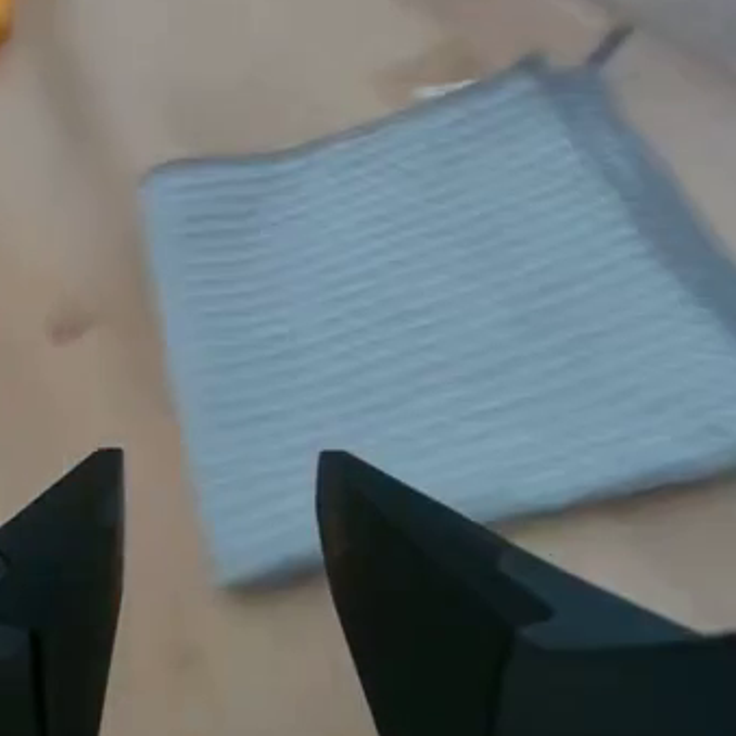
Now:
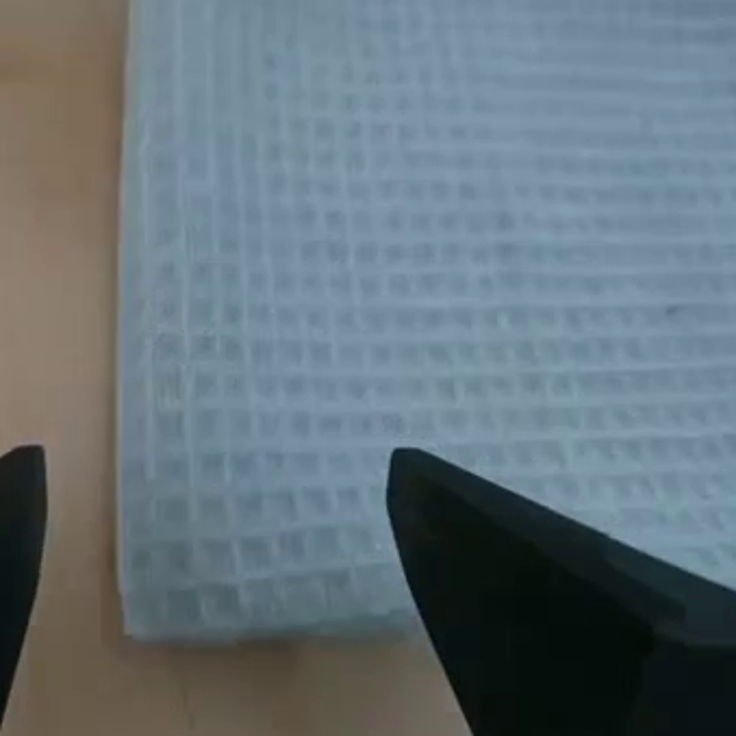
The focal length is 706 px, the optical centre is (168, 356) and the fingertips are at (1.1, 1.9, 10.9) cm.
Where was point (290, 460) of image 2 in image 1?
[279, 473]
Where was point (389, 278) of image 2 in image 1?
[326, 357]
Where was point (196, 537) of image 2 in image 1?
[243, 524]
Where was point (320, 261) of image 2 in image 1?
[280, 362]
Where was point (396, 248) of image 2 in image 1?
[328, 339]
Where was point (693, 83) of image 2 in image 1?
[502, 173]
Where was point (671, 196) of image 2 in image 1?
[504, 246]
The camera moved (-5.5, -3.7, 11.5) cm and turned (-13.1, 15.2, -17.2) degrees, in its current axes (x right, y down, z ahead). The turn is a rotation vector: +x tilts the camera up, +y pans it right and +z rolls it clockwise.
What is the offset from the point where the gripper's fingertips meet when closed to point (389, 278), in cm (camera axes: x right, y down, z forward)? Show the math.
Same point in image 1: (326, 357)
Lens distortion: small
Corrected for the turn = (326, 357) rotated by (13.1, -15.2, 17.2) degrees = (156, 215)
Shift in x = 156 - 389 = -233 px
Pixels from centre = 156 - 168 = -12 px
Depth = (focal length * move right - pixels from centre * move ahead) / shift = (706 * (-5.5) - (-12) * 11.5) / (-233) = (-3883 - (-138)) / (-233) = -3745 / (-233) = 16.1 cm
Right of the camera = (x - centre x) * depth / focal length = (389 - 168) * 16.1 / 706 = 5.0 cm
Down from the camera = (y - centre y) * depth / focal length = (278 - 356) * 16.1 / 706 = -1.8 cm
Offset = (right, down, depth) - fingertips = (5.0, -1.8, 16.1) - (1.1, 1.9, 10.9) = (3.9, -3.7, 5.2) cm
If I closed now, would that point be between the fingertips? no
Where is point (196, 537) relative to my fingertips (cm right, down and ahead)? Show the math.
Same point in image 1: (243, 524)
Lens distortion: small
Corrected for the turn = (243, 524) rotated by (13.1, -15.2, 17.2) degrees = (28, 348)
Shift in y = 348 - 537 = -189 px
Pixels from centre = 348 - 356 = -8 px
Depth = (focal length * move down - pixels from centre * move ahead) / shift = (706 * (-3.7) - (-8) * 11.5) / (-189) = (-2612.2 - (-92)) / (-189) = -2520.2 / (-189) = 13.3 cm
Right of the camera = (x - centre x) * depth / focal length = (196 - 168) * 13.3 / 706 = 0.5 cm
Down from the camera = (y - centre y) * depth / focal length = (537 - 356) * 13.3 / 706 = 3.4 cm
Offset = (right, down, depth) - fingertips = (0.5, 3.4, 13.3) - (1.1, 1.9, 10.9) = (-0.6, 1.5, 2.4) cm
If I closed now, would that point be between the fingertips? no
